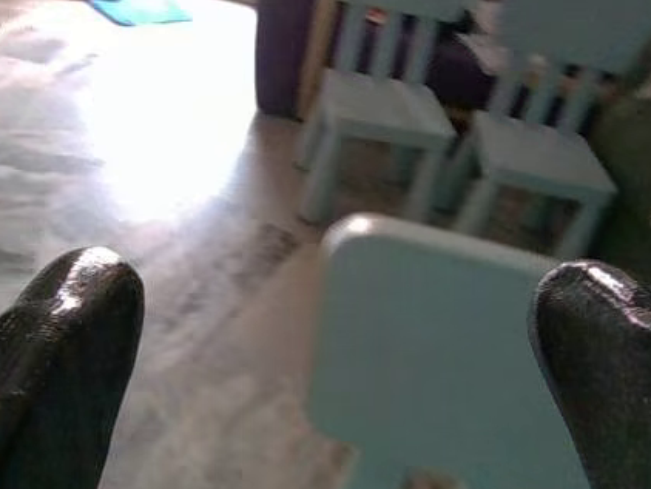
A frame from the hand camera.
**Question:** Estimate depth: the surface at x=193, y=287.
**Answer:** Somewhere near 1.200 metres.

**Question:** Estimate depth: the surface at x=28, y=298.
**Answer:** Somewhere near 0.081 metres.

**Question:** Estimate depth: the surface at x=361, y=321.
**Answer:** Somewhere near 0.408 metres.

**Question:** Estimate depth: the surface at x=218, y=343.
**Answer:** Somewhere near 1.100 metres.

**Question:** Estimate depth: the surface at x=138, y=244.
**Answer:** Somewhere near 1.265 metres.

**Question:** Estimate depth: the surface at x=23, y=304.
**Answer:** Somewhere near 0.080 metres.

